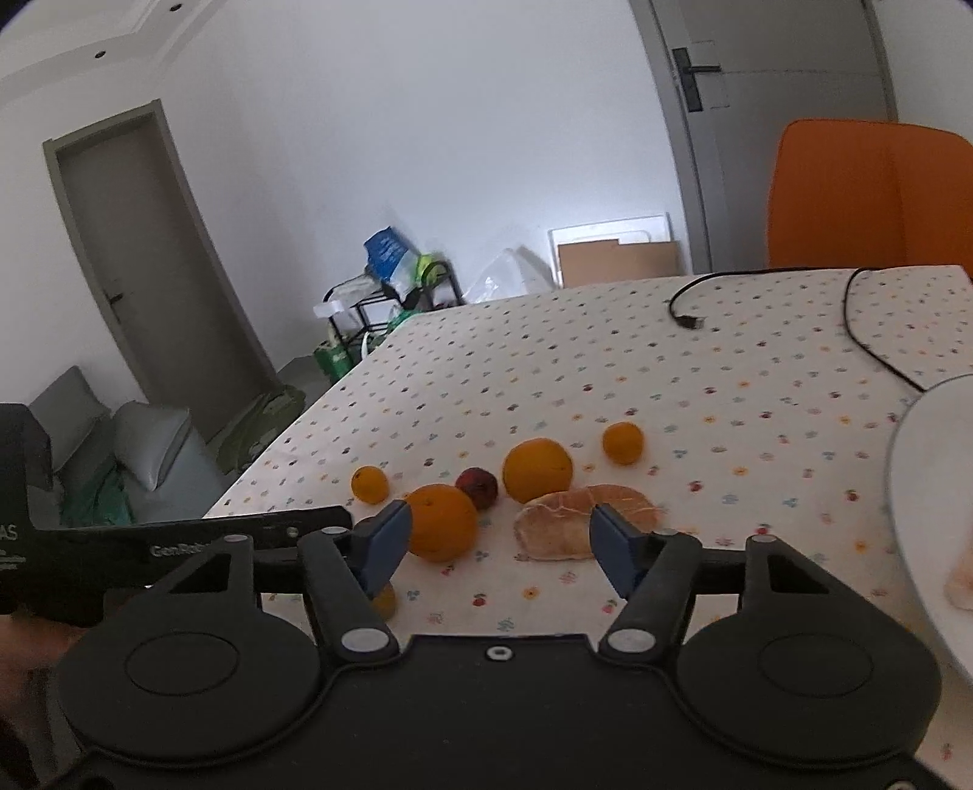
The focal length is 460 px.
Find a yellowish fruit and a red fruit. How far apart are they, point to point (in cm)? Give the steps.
Yellowish fruit: at (539, 467), depth ~ 23.3 cm
Red fruit: at (478, 484), depth ~ 25.3 cm
Difference across the image ~ 3.5 cm
Depth difference = 25.3 - 23.3 = 2.0 cm
Distance = sqrt(difference across the image**2 + depth difference**2) = sqrt(3.5**2 + 2.0**2) = 4.0 cm
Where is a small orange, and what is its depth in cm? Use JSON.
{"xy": [444, 514], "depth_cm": 22.2}
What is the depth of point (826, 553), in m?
0.16
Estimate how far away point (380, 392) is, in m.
0.43
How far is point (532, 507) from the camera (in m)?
0.22
